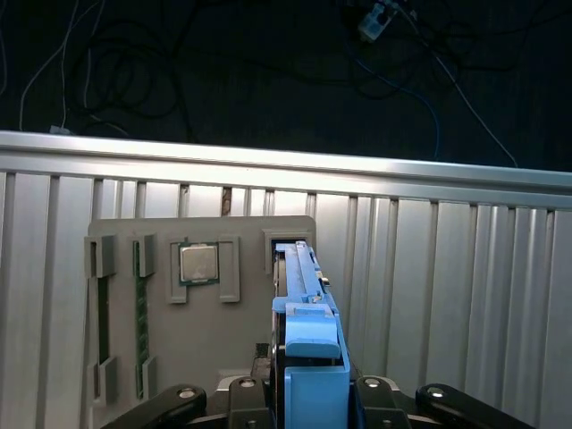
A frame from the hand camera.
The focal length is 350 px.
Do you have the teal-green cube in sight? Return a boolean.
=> False
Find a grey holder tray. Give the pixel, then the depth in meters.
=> [242, 358], 0.323m
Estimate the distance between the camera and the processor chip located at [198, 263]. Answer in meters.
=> 0.314
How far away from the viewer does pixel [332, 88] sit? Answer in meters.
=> 1.149
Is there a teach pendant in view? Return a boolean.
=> False
